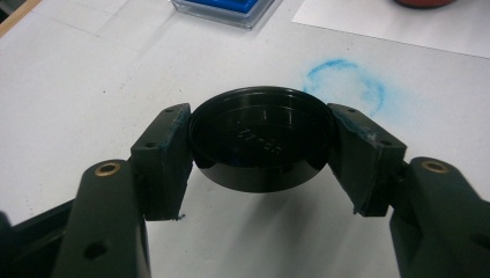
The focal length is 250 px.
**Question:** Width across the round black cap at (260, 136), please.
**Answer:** Just about 48 mm.

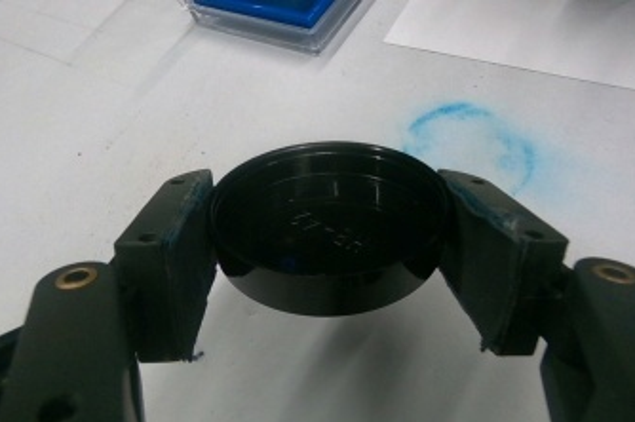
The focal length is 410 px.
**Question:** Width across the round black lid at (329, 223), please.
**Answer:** Just about 47 mm.

